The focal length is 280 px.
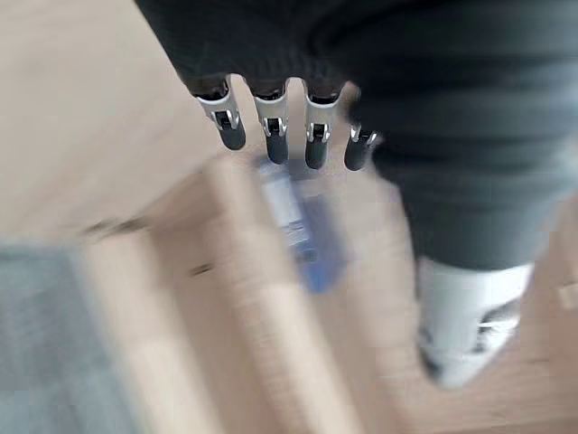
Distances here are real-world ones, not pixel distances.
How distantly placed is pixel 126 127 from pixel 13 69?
0.11 meters

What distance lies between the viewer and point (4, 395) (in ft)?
1.55

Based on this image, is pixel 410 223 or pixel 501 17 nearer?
pixel 501 17

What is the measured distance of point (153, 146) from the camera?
1.269 feet

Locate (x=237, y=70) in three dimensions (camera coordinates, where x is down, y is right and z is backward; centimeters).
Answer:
(-4.6, -1.6, -8.1)

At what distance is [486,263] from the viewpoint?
0.08m

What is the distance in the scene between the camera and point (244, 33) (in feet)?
0.22

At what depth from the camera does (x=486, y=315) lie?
0.10 meters

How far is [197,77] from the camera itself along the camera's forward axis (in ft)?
0.29

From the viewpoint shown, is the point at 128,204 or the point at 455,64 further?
the point at 128,204

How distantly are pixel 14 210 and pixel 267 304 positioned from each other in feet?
1.33

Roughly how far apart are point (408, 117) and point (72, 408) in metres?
0.76

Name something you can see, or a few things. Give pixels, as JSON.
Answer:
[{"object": "blurred blue folder", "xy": [303, 236]}]

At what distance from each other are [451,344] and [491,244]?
0.169 feet

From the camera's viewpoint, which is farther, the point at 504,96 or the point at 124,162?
the point at 124,162

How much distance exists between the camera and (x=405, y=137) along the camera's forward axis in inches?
2.52

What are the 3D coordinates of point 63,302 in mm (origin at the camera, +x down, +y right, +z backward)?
(147, -486, -598)

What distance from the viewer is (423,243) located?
0.09m
